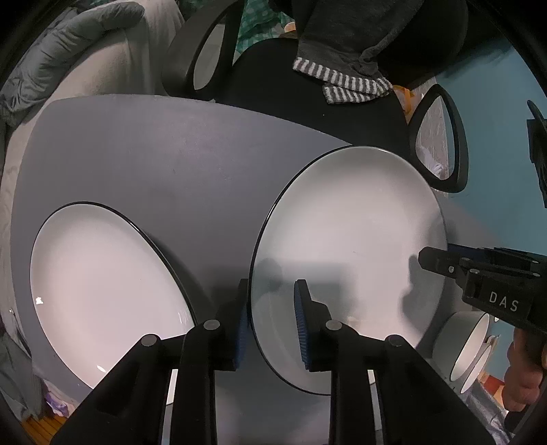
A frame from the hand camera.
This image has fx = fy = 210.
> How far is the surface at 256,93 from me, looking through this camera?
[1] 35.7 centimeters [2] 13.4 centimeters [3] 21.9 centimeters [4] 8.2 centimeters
[1]
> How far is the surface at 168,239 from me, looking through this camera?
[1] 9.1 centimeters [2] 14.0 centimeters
[2]
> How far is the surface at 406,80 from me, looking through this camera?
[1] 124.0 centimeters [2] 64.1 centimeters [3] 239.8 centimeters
[2]
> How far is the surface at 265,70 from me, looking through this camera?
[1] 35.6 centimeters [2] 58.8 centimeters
[1]
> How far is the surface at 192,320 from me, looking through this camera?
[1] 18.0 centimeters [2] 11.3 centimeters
[2]
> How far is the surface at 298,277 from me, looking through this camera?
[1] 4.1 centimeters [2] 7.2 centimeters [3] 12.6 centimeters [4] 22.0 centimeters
[3]
